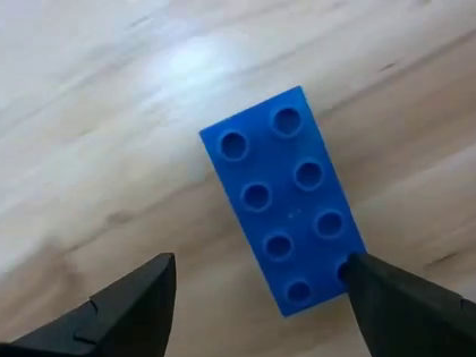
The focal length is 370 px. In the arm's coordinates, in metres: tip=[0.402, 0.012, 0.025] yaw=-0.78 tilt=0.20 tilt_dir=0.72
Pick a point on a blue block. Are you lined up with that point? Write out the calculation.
Blue block: at (264, 145)
Going straight down, the gripper lands at: (260, 271)
Offset right in the picture ≈ 0.001 m
Offset up in the picture ≈ 0.037 m
Picture right, in the arm's axes = (cos(yaw), sin(yaw)) = (cos(-0.78), sin(-0.78)) = (0.711, -0.703)
Picture up, in the arm's axes = (-sin(yaw), cos(yaw)) = (0.703, 0.711)
Move = offset right × picture right + offset up × picture up = 0.001 × (0.711, -0.703) + 0.037 × (0.703, 0.711) = (0.027, 0.026) m
Target = tip + move = (0.402, 0.012) + (0.027, 0.026) = (0.429, 0.038) m
Length of the move = √(0.027² + 0.026²) = 0.037 m
Lined up (within 0.02 m)? 0.037 ≥ 0.02, so no
